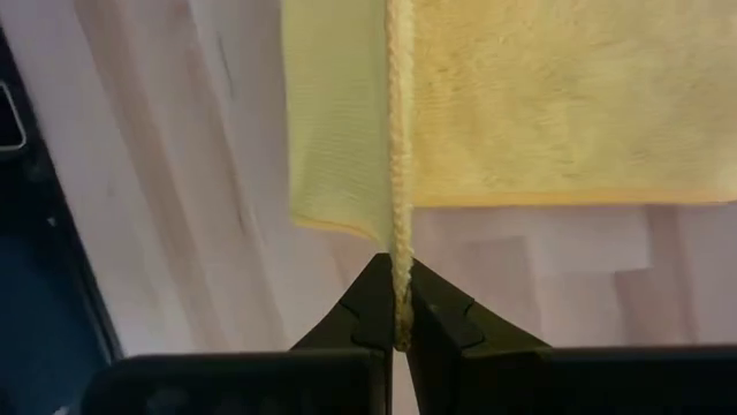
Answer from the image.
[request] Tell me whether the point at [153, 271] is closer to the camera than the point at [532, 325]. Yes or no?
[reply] no
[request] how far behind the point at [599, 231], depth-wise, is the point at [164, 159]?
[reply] 2.6 inches
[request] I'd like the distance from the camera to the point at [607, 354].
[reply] 1.4 inches
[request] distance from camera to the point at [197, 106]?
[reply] 7.8 inches
